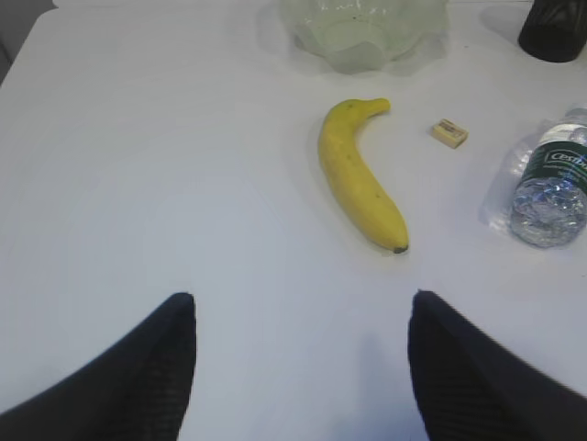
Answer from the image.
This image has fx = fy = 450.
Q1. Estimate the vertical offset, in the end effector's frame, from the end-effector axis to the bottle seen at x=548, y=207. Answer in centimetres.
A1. The gripper should go 6.2 centimetres down.

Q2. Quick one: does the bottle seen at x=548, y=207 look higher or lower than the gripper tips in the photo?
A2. The bottle seen at x=548, y=207 is higher in the photo.

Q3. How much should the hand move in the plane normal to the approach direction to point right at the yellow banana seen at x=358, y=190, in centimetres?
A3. It's 5.3 centimetres right and 5.7 centimetres down.

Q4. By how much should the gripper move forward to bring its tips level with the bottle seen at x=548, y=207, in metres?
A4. Approximately 0.248 metres.

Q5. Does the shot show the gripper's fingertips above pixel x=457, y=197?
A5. No.

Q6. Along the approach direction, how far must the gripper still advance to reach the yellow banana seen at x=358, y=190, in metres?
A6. About 0.273 metres.

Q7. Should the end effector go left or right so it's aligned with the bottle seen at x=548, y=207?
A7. Right, as far as I can tell.

